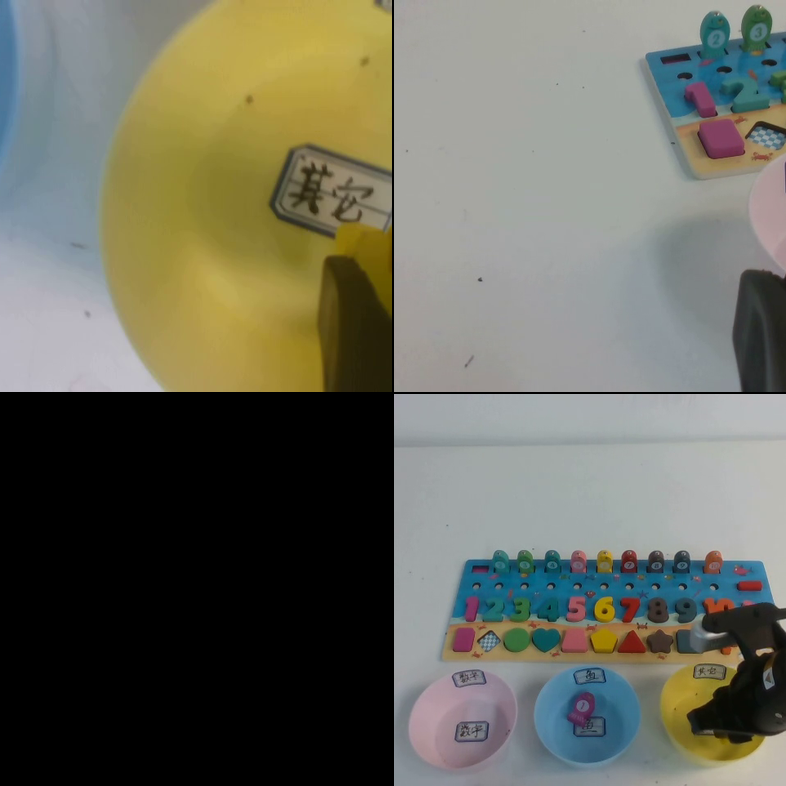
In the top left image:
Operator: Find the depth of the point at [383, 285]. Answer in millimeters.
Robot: approximately 115 millimeters
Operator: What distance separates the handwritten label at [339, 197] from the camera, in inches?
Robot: approximately 5.8 inches
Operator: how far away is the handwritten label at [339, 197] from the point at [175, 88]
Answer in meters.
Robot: approximately 0.062 meters
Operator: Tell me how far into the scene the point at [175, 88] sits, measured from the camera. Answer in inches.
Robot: approximately 4.6 inches
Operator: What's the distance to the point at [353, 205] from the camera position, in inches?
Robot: approximately 5.8 inches
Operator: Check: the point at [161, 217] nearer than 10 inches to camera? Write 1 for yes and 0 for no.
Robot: 1
